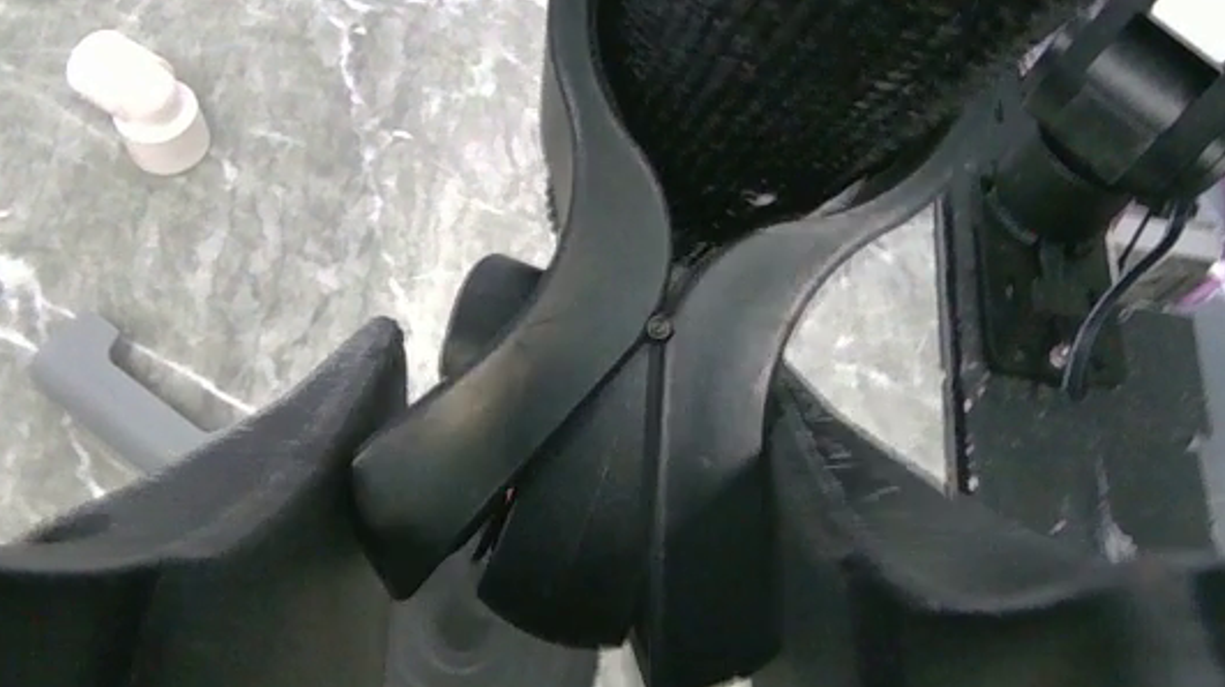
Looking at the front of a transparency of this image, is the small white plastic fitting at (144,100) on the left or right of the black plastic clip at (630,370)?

Left

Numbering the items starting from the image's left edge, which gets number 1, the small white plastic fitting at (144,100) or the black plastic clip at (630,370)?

The small white plastic fitting

